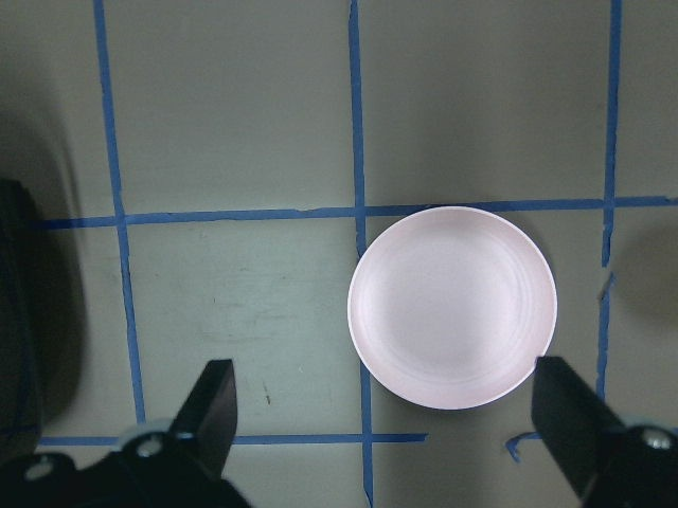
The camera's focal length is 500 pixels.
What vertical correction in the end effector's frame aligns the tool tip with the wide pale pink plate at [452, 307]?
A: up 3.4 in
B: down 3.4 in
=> B
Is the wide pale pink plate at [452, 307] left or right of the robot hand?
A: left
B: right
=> B
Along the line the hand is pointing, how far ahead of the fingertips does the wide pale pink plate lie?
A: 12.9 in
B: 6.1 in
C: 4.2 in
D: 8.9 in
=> A
